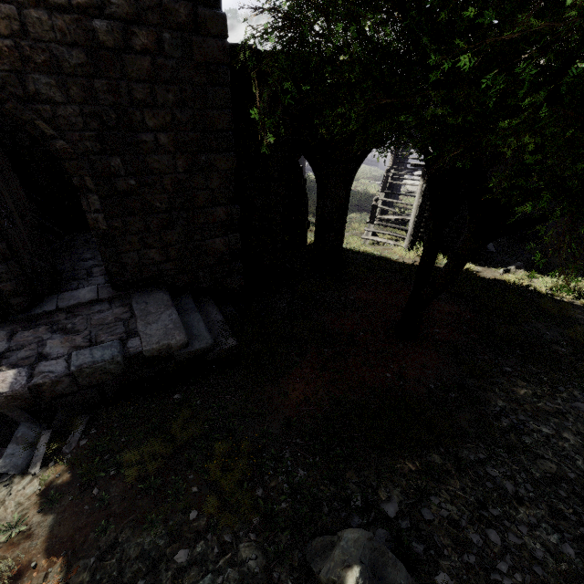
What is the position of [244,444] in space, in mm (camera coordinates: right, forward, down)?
(-791, 4820, 2523)

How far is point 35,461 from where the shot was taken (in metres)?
4.59

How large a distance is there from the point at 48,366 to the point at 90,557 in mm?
3134

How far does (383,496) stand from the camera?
14.0ft

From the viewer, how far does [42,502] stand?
414cm

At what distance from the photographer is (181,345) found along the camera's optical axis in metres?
5.98

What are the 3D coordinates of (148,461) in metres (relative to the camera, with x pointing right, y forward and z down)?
(-2.26, 4.59, 2.66)

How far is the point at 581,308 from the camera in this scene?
955cm

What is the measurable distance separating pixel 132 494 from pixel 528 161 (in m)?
6.45

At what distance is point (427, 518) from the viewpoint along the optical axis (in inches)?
157

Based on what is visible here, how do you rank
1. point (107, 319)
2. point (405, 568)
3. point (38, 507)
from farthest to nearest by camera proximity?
point (107, 319), point (38, 507), point (405, 568)

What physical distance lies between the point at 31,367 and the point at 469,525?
738 centimetres

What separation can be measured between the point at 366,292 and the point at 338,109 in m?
6.95

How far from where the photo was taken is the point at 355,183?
29.5 m

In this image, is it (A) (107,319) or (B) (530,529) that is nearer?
(B) (530,529)

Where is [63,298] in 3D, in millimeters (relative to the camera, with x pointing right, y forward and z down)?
(-5357, 6844, 160)

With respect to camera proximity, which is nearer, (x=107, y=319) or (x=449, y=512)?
(x=449, y=512)

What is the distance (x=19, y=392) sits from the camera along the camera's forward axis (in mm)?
4809

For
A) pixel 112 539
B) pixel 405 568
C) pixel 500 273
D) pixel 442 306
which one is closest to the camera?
pixel 405 568

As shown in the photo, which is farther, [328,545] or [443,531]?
[443,531]

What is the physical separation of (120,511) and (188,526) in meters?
1.01

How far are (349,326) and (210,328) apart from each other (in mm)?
3779

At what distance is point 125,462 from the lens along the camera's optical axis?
4.58 m
